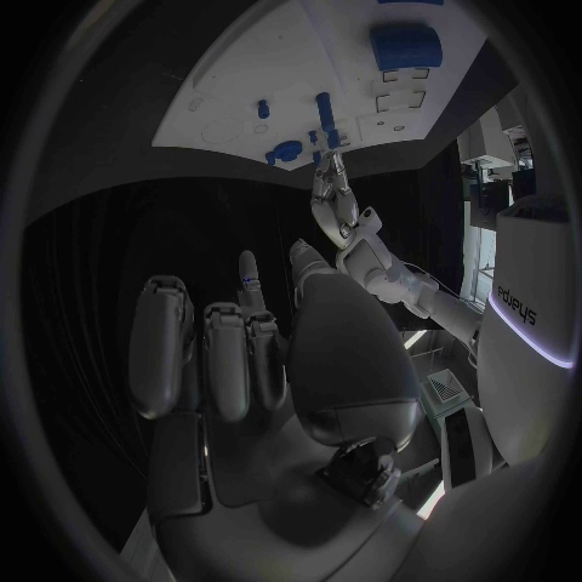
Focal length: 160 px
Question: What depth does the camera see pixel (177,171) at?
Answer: 9.8in

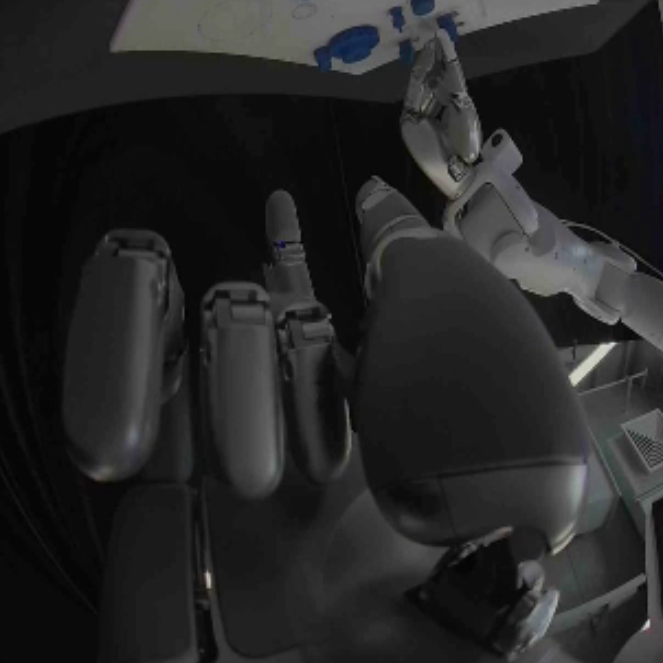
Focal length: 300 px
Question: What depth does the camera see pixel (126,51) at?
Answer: 6.4in

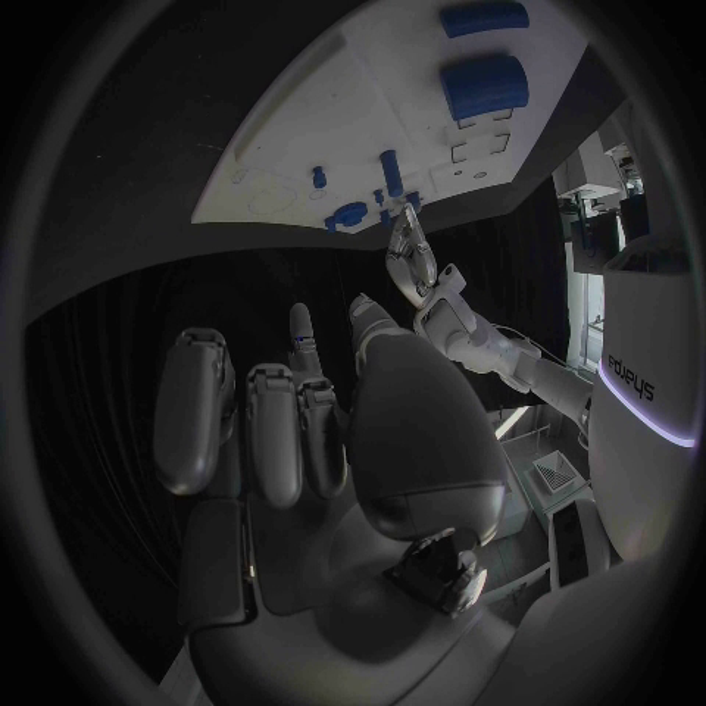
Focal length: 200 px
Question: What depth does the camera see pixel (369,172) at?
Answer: 7.5in

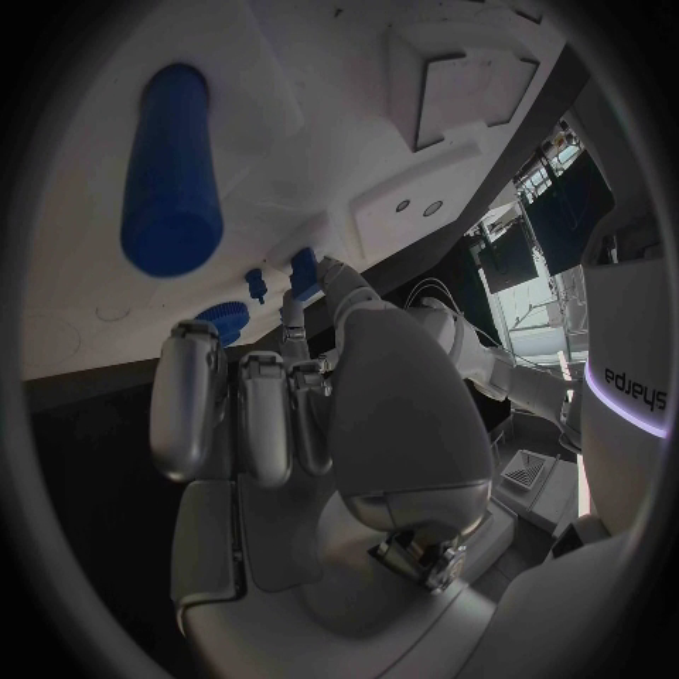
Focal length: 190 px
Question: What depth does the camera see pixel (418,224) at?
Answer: 7.1in

